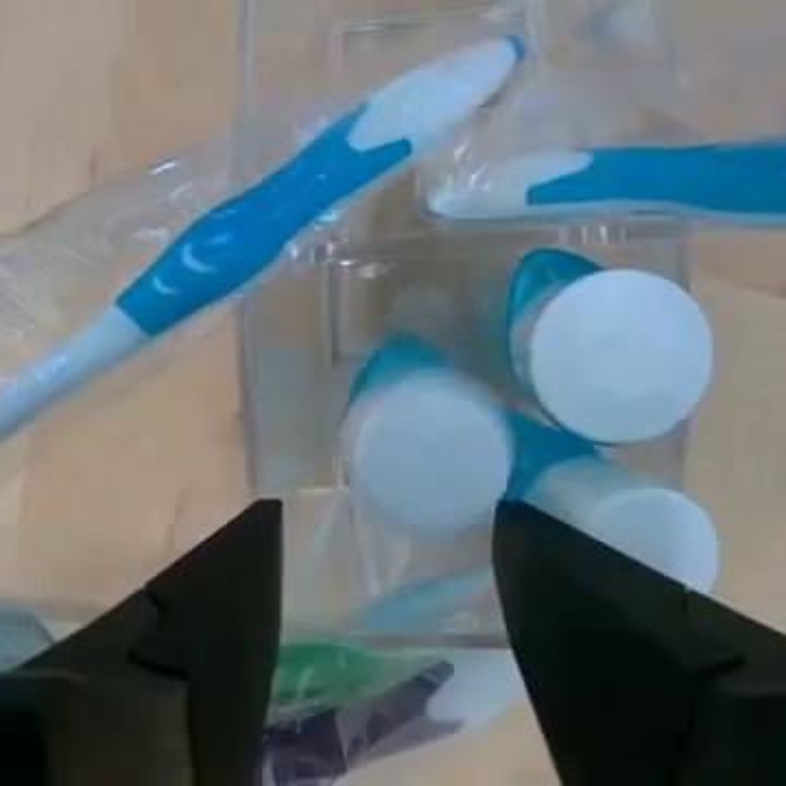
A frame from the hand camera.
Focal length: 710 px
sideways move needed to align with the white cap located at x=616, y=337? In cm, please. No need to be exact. Right: 3 centimetres.
